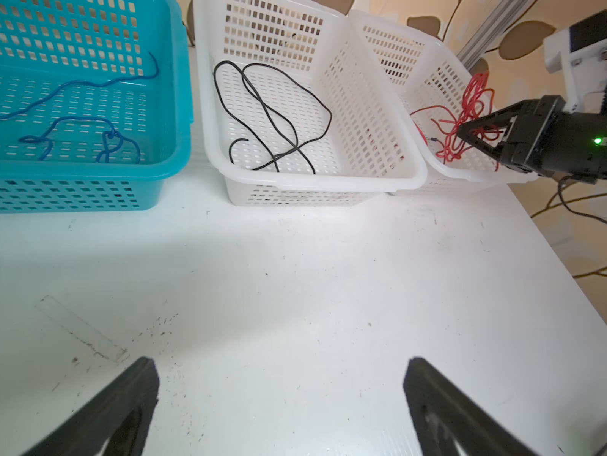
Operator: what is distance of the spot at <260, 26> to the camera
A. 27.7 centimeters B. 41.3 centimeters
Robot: B. 41.3 centimeters
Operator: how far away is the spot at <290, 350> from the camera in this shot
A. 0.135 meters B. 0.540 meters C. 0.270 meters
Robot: C. 0.270 meters
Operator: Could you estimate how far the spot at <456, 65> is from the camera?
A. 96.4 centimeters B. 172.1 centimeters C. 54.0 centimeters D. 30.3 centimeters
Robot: C. 54.0 centimeters
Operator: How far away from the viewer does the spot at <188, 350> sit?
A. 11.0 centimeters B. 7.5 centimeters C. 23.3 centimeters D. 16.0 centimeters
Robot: C. 23.3 centimeters
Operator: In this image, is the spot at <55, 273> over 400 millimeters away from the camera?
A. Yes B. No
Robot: B. No
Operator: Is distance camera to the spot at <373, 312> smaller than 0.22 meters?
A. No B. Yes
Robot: A. No
